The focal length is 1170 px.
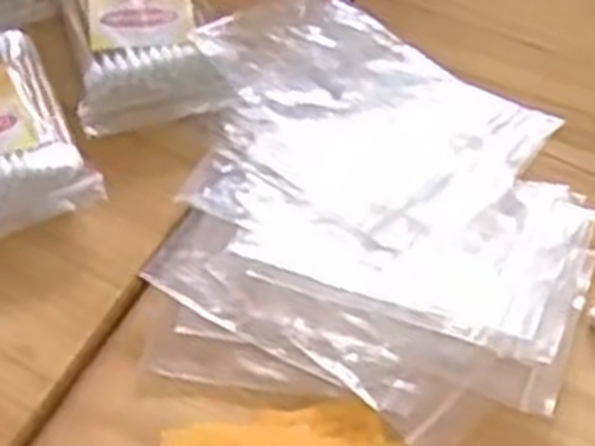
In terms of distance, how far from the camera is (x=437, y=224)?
39.4 cm

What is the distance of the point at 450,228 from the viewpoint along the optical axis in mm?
393

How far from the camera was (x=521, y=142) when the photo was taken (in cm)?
41.5

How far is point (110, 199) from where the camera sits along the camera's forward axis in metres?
0.405

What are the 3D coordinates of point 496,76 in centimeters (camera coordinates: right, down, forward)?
(7.5, -5.5, 44.1)

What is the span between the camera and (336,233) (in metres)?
0.395

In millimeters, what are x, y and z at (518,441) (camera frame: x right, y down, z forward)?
(68, 67, 365)

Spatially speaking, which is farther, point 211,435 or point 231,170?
point 231,170

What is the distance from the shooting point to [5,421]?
37.3cm

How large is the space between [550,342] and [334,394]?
7.0 centimetres

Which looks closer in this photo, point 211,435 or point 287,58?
point 211,435

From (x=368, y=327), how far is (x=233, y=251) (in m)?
0.054

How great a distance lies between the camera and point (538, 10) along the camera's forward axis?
1.511ft

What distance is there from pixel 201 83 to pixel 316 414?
134 mm

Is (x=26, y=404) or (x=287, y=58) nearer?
(x=26, y=404)

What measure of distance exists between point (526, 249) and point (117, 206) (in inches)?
5.52

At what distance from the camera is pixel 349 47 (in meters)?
0.446

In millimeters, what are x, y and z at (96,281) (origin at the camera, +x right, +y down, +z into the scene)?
(-68, 20, 395)

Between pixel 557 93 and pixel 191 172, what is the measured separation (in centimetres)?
13.8

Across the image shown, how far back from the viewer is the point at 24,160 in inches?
16.05

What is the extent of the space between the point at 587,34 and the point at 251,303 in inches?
6.79
